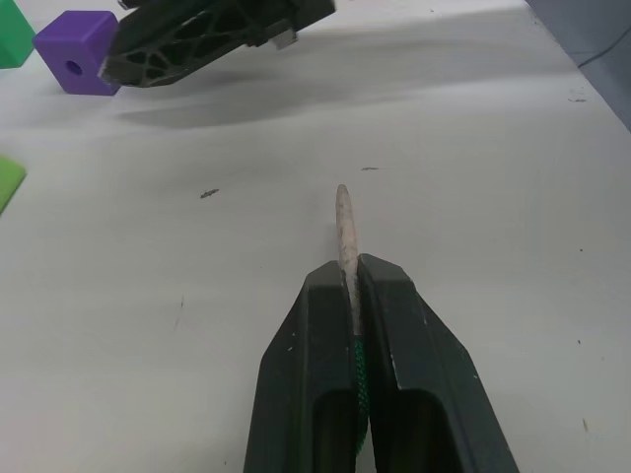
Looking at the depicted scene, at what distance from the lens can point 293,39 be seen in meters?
0.163

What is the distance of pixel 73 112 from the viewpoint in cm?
19.4

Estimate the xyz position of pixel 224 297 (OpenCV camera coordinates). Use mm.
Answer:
(-29, 19, 122)

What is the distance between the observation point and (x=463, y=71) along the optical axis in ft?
0.609

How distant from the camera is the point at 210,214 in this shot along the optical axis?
0.471 feet

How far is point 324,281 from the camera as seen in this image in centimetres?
7.8

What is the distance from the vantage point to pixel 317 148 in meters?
0.159

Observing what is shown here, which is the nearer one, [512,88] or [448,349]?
[448,349]

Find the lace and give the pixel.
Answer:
[346, 231]

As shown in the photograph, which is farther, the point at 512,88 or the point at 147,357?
the point at 512,88

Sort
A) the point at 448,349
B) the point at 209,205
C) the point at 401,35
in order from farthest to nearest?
the point at 401,35, the point at 209,205, the point at 448,349

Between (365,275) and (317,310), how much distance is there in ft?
0.058

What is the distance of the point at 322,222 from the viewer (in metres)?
0.135

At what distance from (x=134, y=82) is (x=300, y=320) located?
0.149 m

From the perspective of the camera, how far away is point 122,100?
0.642ft

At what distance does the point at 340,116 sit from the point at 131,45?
0.088 m

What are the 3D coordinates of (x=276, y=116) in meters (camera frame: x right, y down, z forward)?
(-0.017, -0.053, 0.173)
